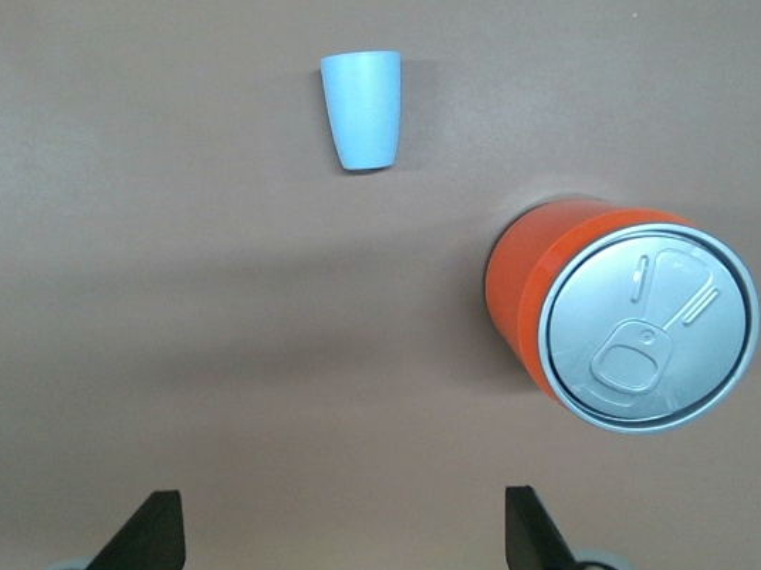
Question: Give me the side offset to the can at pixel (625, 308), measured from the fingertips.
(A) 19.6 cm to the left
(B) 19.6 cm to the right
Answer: B

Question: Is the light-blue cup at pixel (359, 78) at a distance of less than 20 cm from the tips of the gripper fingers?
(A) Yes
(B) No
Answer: B

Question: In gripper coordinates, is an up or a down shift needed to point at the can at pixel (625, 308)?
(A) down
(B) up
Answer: B

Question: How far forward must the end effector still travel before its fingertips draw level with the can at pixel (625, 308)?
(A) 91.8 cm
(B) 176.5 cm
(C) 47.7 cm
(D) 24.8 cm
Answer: D

